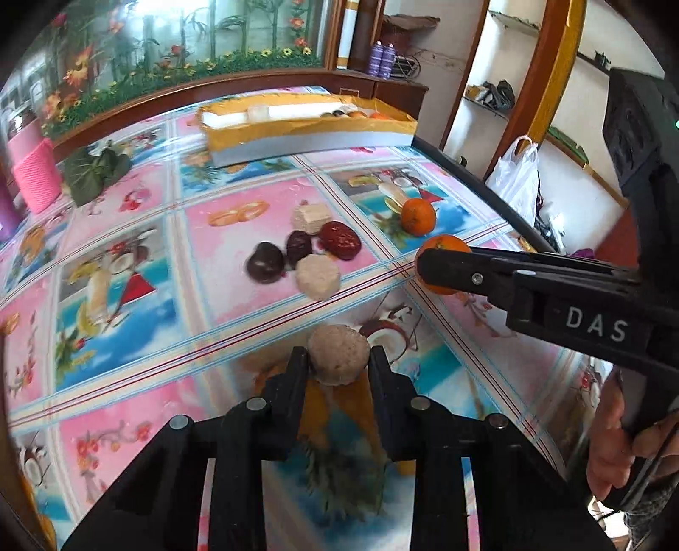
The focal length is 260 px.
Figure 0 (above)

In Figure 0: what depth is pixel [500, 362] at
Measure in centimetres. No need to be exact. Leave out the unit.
15
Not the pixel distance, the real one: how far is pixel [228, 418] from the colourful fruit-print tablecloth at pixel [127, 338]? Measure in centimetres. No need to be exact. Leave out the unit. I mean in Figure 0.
12
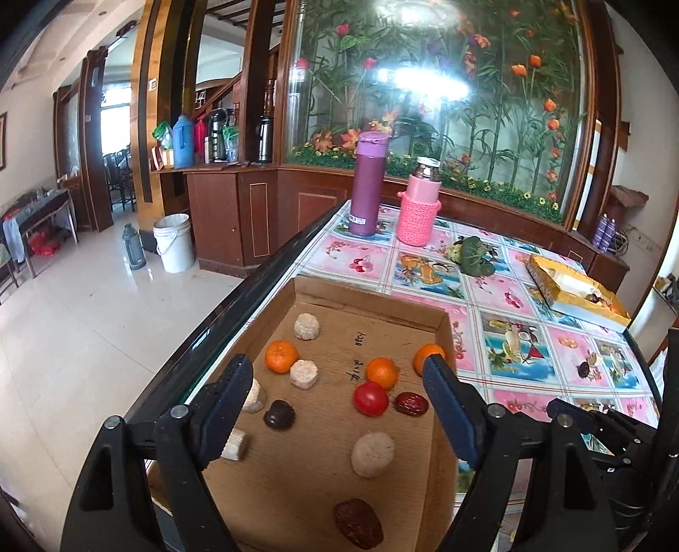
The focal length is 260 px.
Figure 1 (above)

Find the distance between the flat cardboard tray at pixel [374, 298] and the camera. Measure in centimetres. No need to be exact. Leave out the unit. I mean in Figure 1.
32
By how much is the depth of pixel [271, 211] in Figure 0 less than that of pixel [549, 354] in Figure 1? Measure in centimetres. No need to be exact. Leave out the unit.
8
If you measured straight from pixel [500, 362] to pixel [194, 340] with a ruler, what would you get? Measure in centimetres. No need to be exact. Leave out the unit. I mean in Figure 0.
20
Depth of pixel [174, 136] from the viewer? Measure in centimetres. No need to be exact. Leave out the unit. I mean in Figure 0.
30
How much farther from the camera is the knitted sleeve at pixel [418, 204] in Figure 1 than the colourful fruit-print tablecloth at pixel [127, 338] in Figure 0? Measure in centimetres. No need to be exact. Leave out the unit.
36
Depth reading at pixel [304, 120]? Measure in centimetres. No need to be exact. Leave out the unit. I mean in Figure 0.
24
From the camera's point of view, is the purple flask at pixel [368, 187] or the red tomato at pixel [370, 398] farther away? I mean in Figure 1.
purple flask
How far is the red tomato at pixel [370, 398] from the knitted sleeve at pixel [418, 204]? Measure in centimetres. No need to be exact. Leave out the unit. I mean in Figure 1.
40
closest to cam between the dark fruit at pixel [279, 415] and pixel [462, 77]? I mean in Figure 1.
dark fruit at pixel [279, 415]
